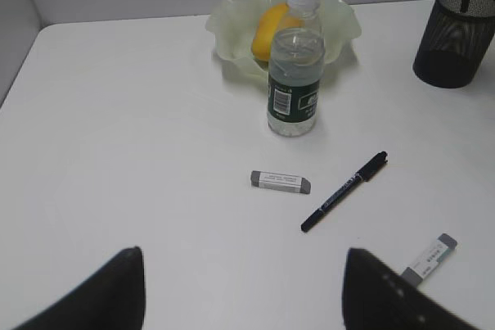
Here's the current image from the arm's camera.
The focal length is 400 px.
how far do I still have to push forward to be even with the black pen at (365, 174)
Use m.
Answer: roughly 0.308 metres
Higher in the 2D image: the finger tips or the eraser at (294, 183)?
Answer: the eraser at (294, 183)
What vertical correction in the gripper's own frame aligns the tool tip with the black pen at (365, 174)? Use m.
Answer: down: 0.087 metres
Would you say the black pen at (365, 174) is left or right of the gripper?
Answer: right
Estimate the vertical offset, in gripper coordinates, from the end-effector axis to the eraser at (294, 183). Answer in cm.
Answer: down: 9.4 centimetres
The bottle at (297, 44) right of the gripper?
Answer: yep
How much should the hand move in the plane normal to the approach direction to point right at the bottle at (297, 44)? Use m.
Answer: right: 0.059 metres, up: 0.047 metres
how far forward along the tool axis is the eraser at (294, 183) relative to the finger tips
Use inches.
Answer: roughly 11.7 inches
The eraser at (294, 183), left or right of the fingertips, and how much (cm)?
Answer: right: 6.0 centimetres
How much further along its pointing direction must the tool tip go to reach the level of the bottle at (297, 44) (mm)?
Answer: roughly 324 millimetres
